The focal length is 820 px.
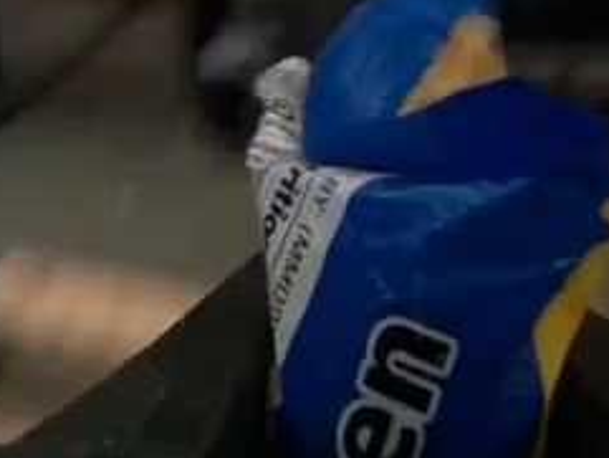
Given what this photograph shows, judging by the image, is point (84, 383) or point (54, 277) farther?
point (54, 277)

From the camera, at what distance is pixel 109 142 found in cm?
286.7

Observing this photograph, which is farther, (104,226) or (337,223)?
(104,226)

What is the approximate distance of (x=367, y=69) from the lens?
0.083 meters

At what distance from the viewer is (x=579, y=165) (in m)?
0.077

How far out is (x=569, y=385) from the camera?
7.5cm

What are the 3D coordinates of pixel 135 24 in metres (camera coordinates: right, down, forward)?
(-0.817, -0.989, 3.880)

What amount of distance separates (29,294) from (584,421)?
0.787 meters

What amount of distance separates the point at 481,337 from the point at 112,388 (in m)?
0.033

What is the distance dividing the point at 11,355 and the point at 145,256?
1632 millimetres

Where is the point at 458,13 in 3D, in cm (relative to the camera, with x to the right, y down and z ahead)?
(1.6, -2.2, 8.3)

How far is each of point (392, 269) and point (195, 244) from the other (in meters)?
2.374

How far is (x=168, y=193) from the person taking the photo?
2.640 metres

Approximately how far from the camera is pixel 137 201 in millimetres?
2585

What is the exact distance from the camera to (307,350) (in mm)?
79

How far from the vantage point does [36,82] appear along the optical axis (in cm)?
321.1

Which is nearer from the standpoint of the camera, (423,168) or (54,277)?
(423,168)

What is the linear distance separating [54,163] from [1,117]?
0.399 metres

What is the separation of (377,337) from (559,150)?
0.025 m

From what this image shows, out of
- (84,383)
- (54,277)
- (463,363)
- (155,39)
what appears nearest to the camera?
(463,363)

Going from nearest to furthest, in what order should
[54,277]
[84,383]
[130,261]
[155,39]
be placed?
[84,383] → [54,277] → [130,261] → [155,39]

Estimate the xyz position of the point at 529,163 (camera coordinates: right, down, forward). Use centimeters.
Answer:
(2.1, -0.6, 7.7)

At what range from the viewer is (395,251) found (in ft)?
0.242
